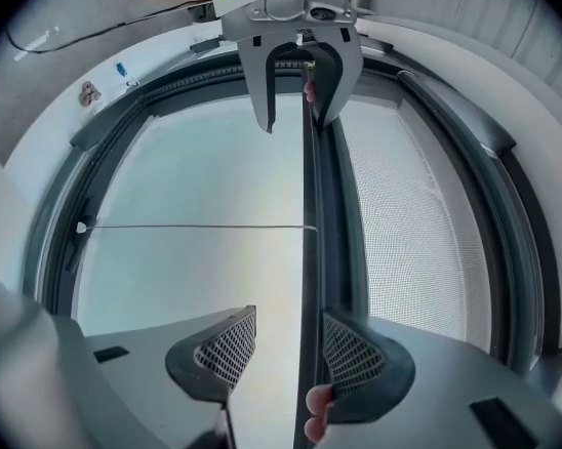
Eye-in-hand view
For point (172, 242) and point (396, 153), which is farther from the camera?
Point (396, 153)
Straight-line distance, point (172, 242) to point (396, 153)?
43.3 cm
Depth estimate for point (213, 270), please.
18.9 cm
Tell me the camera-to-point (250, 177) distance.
24.3 cm
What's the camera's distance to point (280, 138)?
27.6 cm
